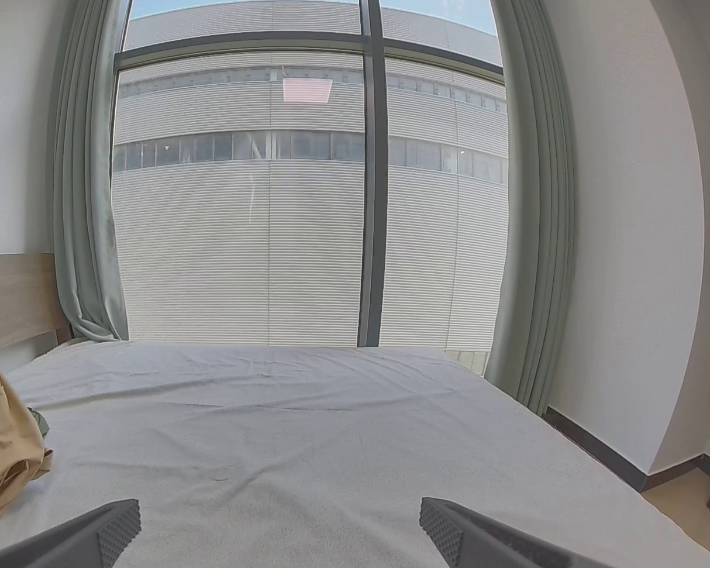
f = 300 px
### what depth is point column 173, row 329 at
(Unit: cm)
Point column 173, row 329 appears at a camera distance of 141 centimetres.

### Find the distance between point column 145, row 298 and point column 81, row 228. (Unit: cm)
The actual distance between point column 145, row 298 and point column 81, row 228 is close to 50 centimetres.

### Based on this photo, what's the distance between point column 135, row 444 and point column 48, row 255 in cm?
The real-world distance between point column 135, row 444 and point column 48, row 255 is approximately 128 centimetres.

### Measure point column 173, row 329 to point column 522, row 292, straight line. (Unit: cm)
The Euclidean distance from point column 173, row 329 to point column 522, row 292 measures 186 centimetres.

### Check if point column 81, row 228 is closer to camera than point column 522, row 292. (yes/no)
yes

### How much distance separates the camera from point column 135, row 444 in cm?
Point column 135, row 444 sits 47 centimetres from the camera.

